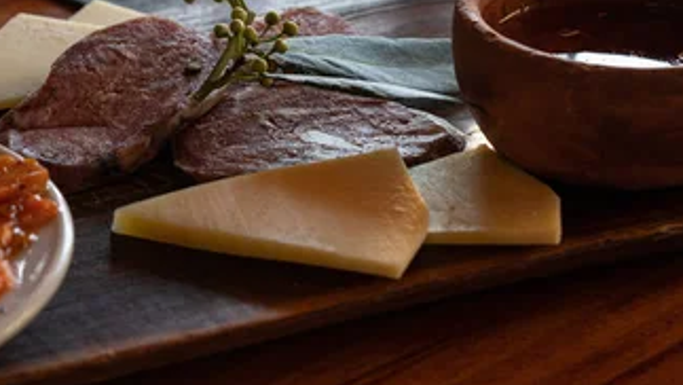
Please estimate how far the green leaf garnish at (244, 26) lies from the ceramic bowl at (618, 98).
11.9 cm.

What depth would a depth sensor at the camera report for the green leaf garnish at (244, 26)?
72.9 cm.

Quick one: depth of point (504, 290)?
68.2 cm.

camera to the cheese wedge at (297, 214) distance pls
67.6 cm.

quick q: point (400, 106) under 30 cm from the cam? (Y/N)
N.

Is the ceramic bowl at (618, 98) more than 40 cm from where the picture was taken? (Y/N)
Y.

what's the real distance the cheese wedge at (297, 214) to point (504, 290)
6.4 cm.

